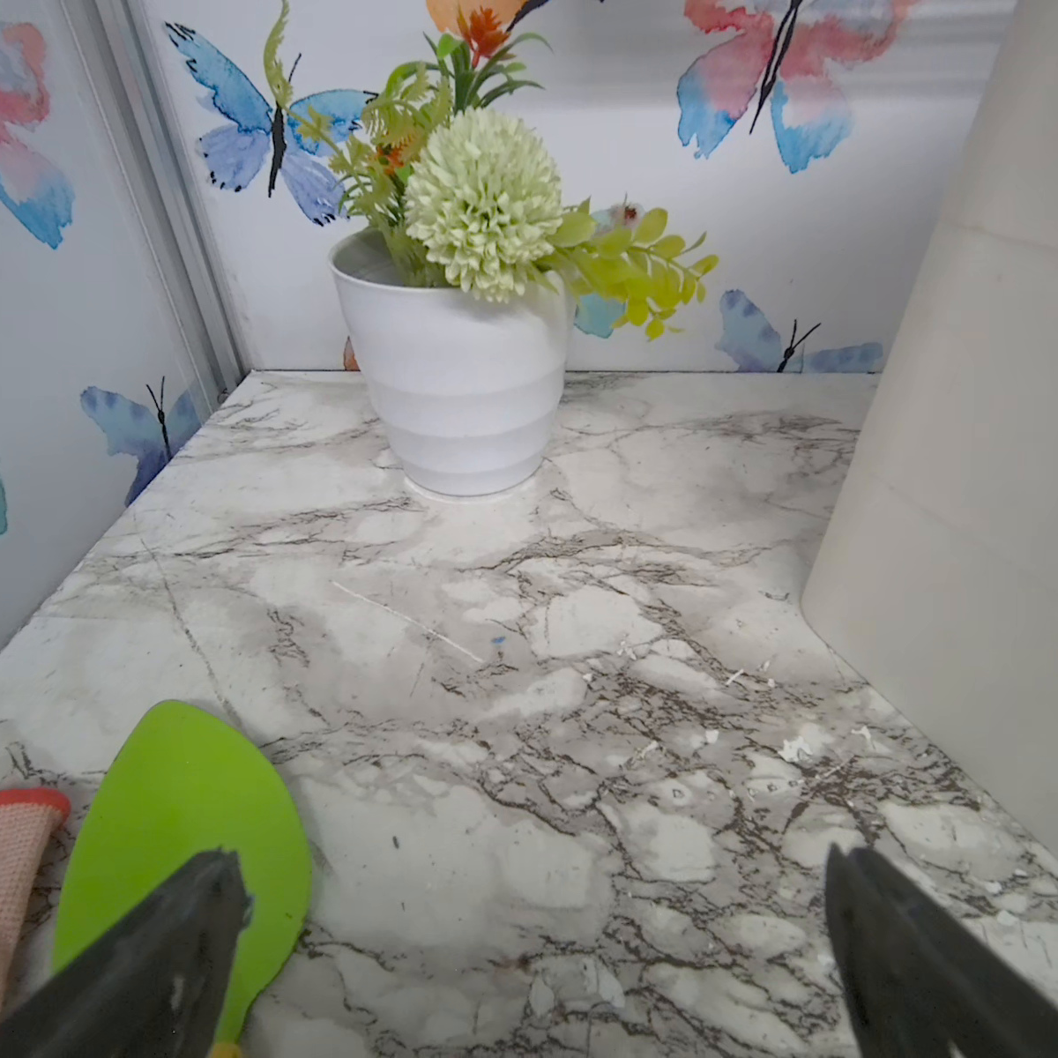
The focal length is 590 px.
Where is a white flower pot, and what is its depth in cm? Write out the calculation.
Pixel: (459, 361)
Opposite edges: (353, 345), (555, 411)
Apparent size = sqrt((555 - 353)**2 + (411 - 345)**2) = 213 px
Actual size ~ 10.9 cm
Depth = focal length * actual size / apparent size = 590 * 10.9 / 213 = 30.2 cm
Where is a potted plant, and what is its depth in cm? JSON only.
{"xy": [465, 273], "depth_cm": 23.4}
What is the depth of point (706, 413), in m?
0.41
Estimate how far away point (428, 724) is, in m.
0.23
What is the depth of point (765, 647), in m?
0.26
